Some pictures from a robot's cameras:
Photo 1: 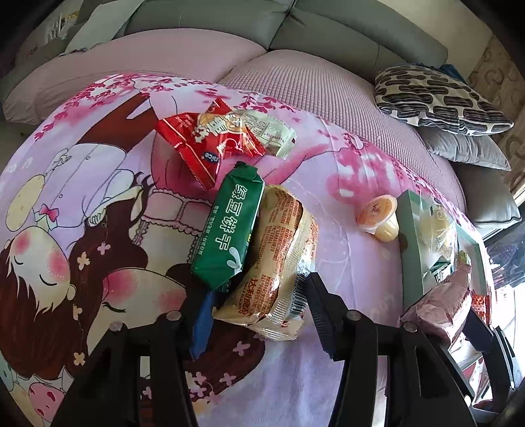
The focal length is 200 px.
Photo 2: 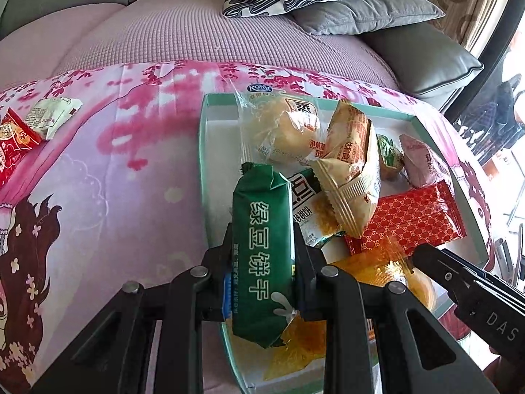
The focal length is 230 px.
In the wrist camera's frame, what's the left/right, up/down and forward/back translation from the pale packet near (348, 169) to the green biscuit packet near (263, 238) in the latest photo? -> Left: 4.6 cm, then down: 2.8 cm, then back: 2.8 cm.
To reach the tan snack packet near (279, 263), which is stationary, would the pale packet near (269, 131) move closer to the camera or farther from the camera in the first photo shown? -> Closer.
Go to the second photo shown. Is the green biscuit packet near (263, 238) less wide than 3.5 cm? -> Yes.
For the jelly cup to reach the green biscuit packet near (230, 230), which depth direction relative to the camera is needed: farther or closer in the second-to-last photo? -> Closer.
